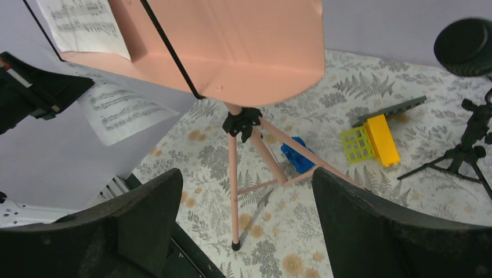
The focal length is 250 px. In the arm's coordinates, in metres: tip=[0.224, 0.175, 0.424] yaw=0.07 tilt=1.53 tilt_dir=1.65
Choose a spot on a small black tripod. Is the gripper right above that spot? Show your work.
Small black tripod: pixel (463, 154)
Spot straight below the gripper: below the picture
Offset right in the picture ≈ 0.244 m
Offset up in the picture ≈ 0.155 m
Picture right, in the arm's axes = (cos(yaw), sin(yaw)) = (cos(0.07), sin(0.07)) = (0.998, 0.070)
Picture up, in the arm's axes = (-sin(yaw), cos(yaw)) = (-0.070, 0.998)
Move = offset right × picture right + offset up × picture up = 0.244 × (0.998, 0.070) + 0.155 × (-0.070, 0.998) = (0.233, 0.172) m
New position = tip + move = (0.224, 0.175) + (0.233, 0.172) = (0.457, 0.347) m
Distance to move = √(0.233² + 0.172²) = 0.290 m
Lined up (within 0.02 m)? 0.290 ≥ 0.02, so no
